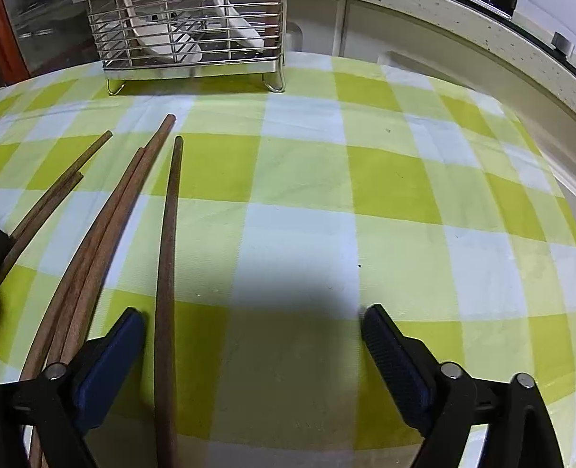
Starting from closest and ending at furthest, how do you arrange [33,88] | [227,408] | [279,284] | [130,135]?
[227,408], [279,284], [130,135], [33,88]

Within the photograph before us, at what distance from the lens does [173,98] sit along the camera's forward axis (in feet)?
0.68

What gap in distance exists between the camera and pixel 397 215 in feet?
0.51

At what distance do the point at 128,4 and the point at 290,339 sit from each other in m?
0.24

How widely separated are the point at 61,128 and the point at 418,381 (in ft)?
0.95

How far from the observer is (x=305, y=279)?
13.2 centimetres

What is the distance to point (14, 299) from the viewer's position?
105mm

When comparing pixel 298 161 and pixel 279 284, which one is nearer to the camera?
pixel 279 284

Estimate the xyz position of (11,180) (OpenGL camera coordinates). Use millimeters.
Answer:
(-217, 43, -151)

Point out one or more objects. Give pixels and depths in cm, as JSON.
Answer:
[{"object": "checked tablecloth", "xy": [300, 212], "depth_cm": 15.2}]

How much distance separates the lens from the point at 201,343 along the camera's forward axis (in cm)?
11.1

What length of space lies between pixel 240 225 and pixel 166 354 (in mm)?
71

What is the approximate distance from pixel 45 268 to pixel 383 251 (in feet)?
0.59

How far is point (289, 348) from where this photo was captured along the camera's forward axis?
114mm

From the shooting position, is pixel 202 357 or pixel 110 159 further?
pixel 110 159

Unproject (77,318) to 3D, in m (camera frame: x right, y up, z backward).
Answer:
(-0.093, -0.039, -0.102)

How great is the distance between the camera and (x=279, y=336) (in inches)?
4.57

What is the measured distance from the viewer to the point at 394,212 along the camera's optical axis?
0.16 meters
